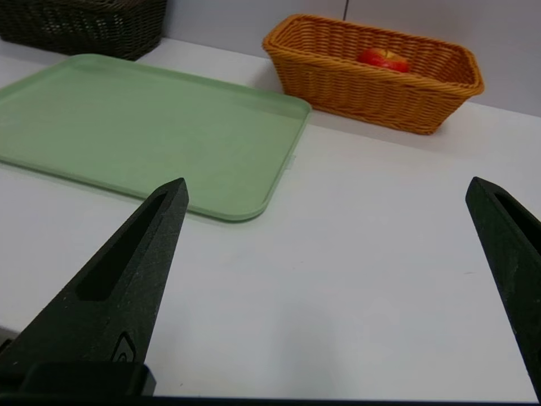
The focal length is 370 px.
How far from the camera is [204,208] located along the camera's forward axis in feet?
1.142

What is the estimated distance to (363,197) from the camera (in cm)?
39.0

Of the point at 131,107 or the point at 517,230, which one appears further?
the point at 131,107

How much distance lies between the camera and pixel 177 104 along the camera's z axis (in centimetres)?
50.7

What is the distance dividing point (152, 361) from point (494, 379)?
23.9 cm

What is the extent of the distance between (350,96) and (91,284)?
465mm

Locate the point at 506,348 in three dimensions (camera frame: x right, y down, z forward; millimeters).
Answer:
(181, 112, 266)

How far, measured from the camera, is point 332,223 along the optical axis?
0.357 metres

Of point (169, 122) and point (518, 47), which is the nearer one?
point (169, 122)

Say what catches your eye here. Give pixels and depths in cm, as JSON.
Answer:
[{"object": "apple", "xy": [382, 58], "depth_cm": 49.0}]

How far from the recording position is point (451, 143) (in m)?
0.493

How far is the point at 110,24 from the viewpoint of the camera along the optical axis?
0.537m

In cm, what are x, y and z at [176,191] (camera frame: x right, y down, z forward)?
(-2.8, -0.3, 11.0)

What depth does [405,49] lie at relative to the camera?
57.0cm

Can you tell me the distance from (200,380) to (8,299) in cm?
15.6

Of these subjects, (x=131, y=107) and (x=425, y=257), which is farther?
(x=131, y=107)

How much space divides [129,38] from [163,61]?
0.062m

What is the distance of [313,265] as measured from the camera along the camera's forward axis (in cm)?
31.6
